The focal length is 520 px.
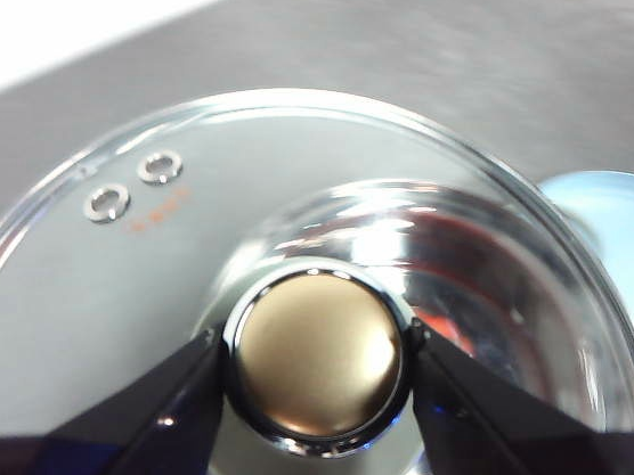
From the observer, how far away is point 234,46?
68.6 centimetres

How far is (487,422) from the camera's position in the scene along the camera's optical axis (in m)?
0.084

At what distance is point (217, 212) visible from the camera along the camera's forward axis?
0.209m

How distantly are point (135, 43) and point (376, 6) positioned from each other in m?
0.333

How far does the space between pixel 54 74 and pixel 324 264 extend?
0.703 meters

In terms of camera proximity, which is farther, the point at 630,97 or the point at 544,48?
the point at 544,48

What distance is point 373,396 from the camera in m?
0.108

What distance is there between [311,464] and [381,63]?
592 millimetres

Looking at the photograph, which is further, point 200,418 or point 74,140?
point 74,140

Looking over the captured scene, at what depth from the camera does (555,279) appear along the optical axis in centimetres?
17.6

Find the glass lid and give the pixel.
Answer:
(115, 289)

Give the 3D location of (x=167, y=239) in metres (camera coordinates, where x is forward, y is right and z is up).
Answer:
(0.206, -0.060, -0.001)

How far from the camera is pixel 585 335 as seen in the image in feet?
0.555

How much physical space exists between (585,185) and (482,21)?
279 millimetres

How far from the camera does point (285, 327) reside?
114mm

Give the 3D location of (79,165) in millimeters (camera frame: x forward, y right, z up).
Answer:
(208, -95, 29)

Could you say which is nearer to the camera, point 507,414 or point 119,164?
point 507,414

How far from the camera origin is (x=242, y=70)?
0.661 meters
